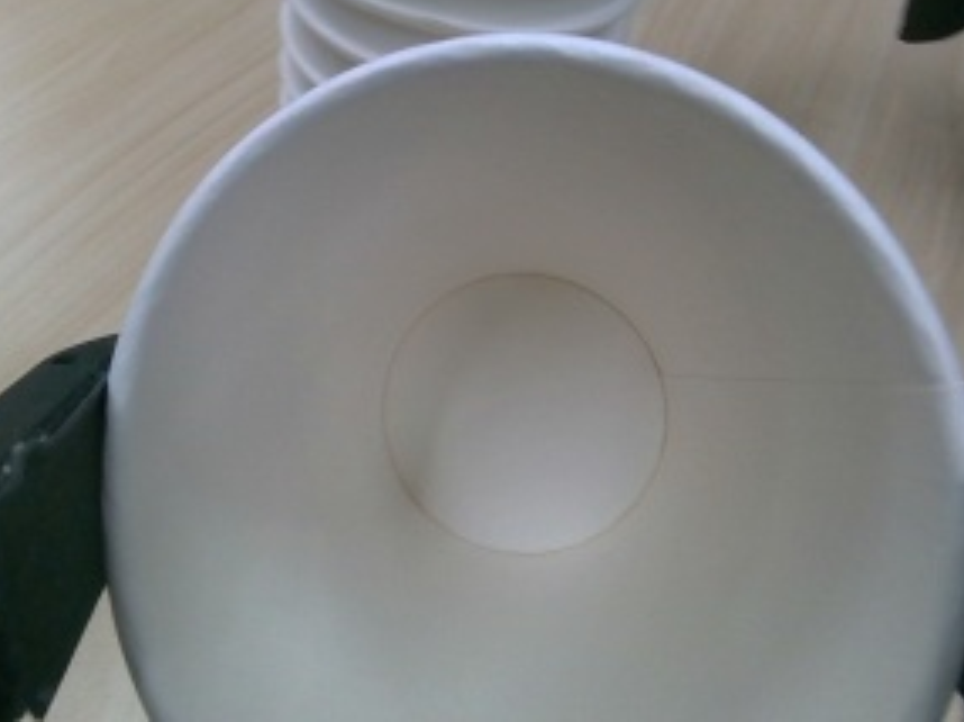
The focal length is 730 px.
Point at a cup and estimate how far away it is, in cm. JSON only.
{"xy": [544, 420], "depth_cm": 10.3}
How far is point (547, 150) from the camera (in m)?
0.08
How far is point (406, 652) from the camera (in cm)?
9.2
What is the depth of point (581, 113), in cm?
7.8
